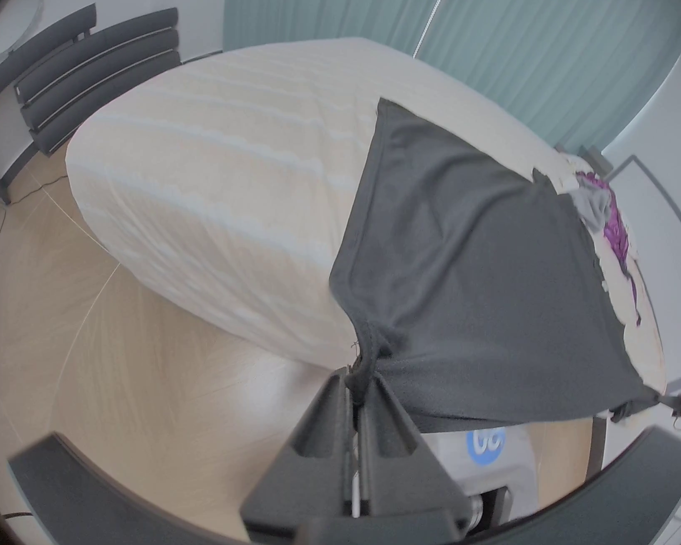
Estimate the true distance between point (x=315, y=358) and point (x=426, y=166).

roughly 12.9 inches

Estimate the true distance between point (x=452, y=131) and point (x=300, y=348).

roughly 18.7 inches

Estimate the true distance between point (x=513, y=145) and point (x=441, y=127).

roughly 15.3 inches

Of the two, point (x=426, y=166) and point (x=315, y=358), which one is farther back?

point (x=315, y=358)

